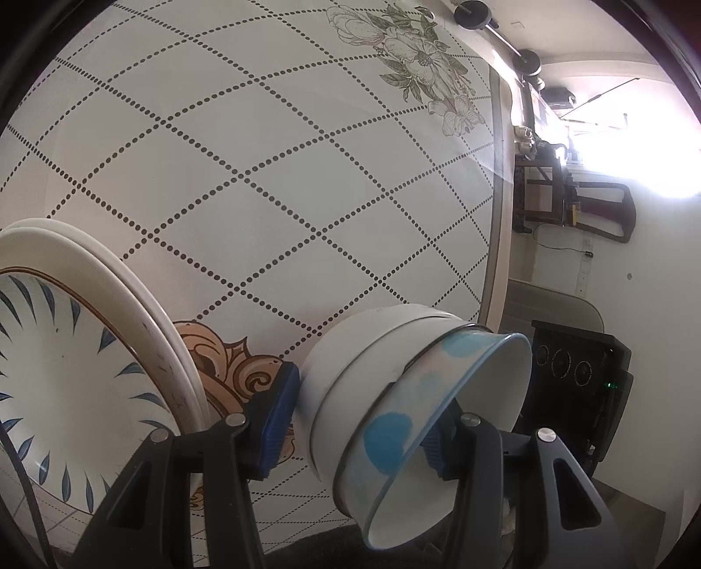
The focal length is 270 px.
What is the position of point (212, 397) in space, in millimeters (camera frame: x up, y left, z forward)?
(-68, 95, 157)

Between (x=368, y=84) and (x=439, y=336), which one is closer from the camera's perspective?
(x=439, y=336)

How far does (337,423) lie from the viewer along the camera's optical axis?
0.09 metres

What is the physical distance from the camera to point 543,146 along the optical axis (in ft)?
4.61

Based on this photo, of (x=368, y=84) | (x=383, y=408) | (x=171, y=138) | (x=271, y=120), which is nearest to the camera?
(x=383, y=408)

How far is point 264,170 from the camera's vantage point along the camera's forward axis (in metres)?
0.14

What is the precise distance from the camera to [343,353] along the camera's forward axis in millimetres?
111

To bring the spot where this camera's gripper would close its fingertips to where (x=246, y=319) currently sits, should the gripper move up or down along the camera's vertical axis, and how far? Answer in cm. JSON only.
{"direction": "up", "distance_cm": 2.1}

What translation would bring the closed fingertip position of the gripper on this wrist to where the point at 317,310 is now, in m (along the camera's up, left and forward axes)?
(0.026, 0.023, 0.054)

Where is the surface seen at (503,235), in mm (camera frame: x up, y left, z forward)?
(79, -190, 290)

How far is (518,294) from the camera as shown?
0.71 m

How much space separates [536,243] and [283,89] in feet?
6.57

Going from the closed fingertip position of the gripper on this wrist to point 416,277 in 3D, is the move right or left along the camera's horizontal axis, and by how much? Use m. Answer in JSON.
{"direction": "right", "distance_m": 0.057}

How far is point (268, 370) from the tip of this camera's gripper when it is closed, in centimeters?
7.4

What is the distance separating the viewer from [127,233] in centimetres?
10.9

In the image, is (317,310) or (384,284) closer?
(317,310)

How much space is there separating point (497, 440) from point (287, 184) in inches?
6.52

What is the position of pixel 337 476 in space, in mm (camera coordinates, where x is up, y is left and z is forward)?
(-68, 5, 86)

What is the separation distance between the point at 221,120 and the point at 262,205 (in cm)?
6.1

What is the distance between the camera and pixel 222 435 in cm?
7.1

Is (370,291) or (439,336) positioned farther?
(370,291)

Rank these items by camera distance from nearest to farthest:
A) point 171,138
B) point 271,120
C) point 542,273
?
point 171,138 < point 271,120 < point 542,273

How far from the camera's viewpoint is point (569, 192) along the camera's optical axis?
47.79 inches

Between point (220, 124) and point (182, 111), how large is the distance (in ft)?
0.09

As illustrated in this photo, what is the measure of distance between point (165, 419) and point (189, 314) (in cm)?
8.5

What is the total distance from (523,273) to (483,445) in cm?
201.8

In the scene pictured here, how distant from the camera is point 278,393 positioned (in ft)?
0.32
